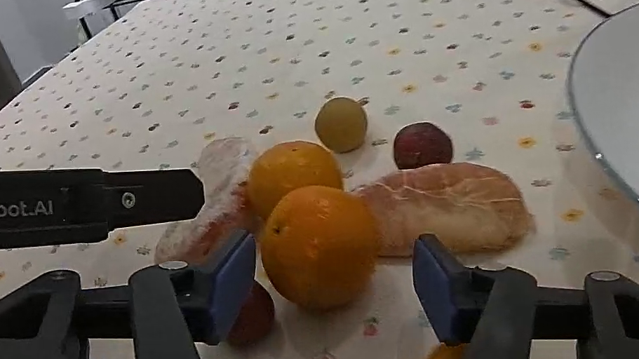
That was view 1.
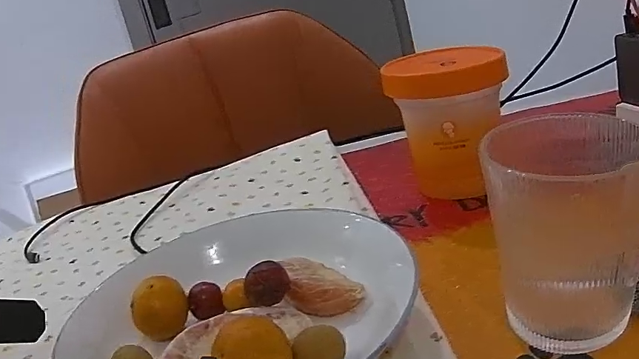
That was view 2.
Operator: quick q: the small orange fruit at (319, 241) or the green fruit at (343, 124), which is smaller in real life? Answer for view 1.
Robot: the green fruit
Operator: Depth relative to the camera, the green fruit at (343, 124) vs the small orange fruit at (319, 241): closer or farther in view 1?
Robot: farther
